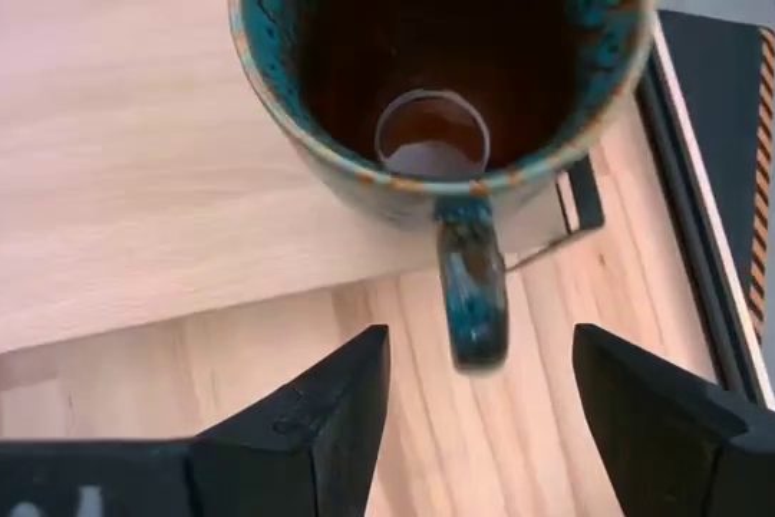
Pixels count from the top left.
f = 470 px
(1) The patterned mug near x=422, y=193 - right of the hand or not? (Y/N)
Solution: N
